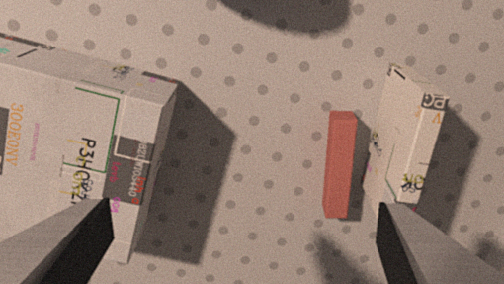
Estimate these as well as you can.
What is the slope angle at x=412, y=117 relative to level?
90°
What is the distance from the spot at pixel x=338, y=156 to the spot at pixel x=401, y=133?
4.0 cm
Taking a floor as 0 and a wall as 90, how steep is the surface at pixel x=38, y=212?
0°
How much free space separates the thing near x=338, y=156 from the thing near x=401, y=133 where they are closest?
0.9 cm
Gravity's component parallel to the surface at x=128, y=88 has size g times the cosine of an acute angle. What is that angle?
0°
